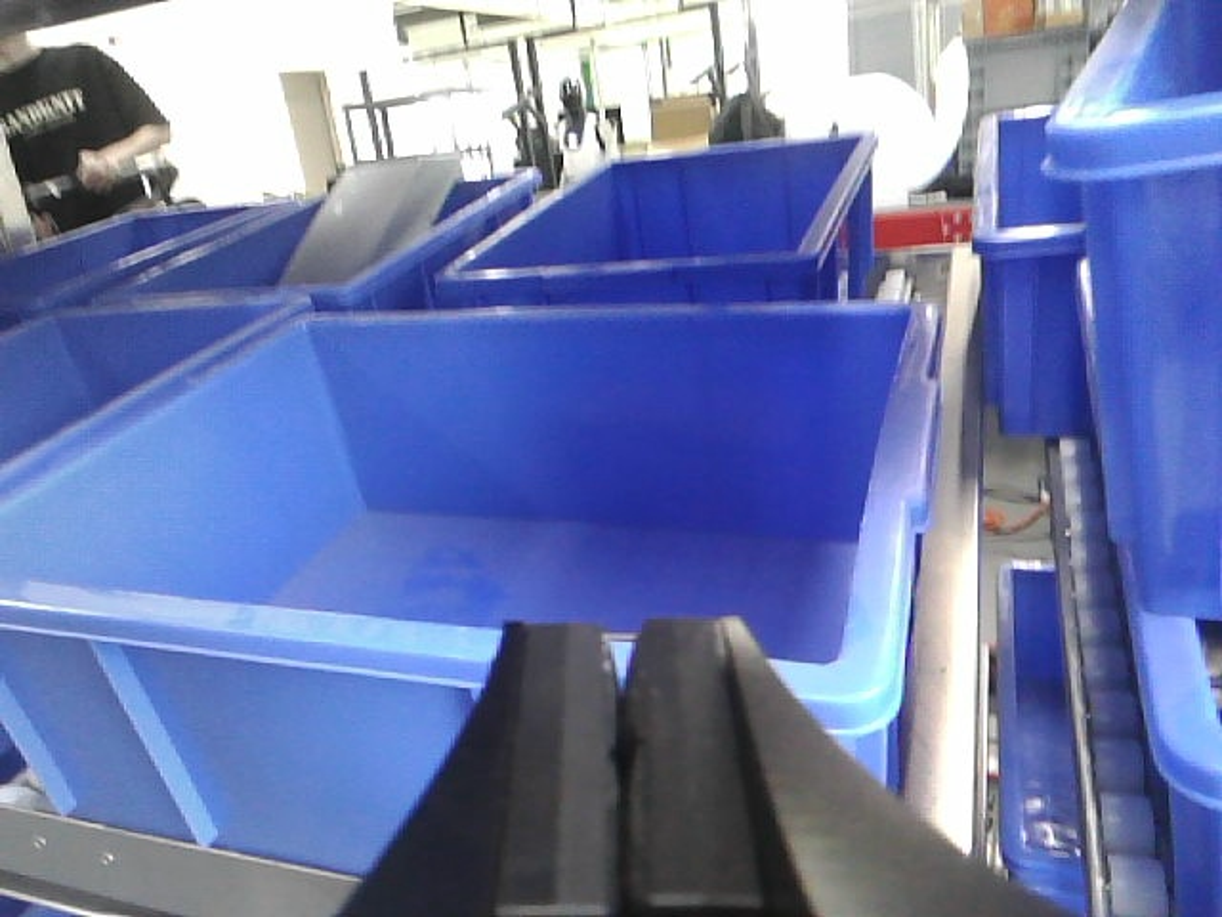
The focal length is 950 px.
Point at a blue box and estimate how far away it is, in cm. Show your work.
Position in the image: (766, 220)
Endpoints: (500, 231), (870, 216)
Apparent span = sqrt((870 - 500)**2 + (231 - 216)**2) = 370 px
Physical span ~ 40.2 cm
Distance = focal length * physical span / apparent span = 950 * 40.2 / 370 = 103.2 cm
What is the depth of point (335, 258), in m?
1.112
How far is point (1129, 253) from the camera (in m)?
0.279
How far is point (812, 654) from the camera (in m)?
0.523
